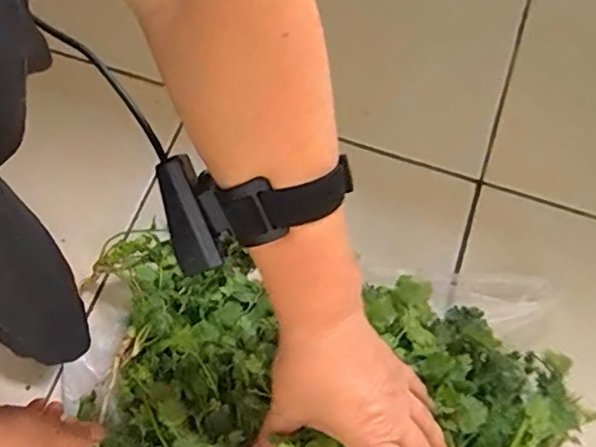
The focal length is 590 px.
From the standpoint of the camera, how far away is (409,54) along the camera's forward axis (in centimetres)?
82.1

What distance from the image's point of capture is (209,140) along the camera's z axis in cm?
30.7

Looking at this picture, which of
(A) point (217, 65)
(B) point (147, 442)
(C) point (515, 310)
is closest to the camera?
(A) point (217, 65)

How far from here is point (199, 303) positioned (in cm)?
47.6

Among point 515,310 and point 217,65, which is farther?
point 515,310

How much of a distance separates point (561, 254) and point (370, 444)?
1.187ft

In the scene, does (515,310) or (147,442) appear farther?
(515,310)

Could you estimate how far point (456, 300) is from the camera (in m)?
0.56

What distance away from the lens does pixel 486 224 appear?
65.7 cm

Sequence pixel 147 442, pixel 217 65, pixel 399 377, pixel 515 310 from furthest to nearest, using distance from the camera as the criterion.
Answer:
pixel 515 310 → pixel 147 442 → pixel 399 377 → pixel 217 65

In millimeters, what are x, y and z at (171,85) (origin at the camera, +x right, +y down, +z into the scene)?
(-66, -69, 304)

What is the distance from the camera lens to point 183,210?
1.130 feet

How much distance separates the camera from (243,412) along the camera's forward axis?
0.40 m

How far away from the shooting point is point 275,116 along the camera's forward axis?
29.3 centimetres

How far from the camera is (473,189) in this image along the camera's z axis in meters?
0.64

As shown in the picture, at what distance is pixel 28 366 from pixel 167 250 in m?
0.16

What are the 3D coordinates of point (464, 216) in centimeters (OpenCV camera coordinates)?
(15.6, -0.2, 63.6)

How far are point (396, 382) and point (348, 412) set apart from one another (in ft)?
0.15

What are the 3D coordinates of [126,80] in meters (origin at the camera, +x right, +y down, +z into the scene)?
(-0.190, -0.155, 0.645)

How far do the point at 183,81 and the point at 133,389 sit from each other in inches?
10.45

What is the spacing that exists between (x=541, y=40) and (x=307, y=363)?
603 millimetres

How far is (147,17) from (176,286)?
9.52 inches
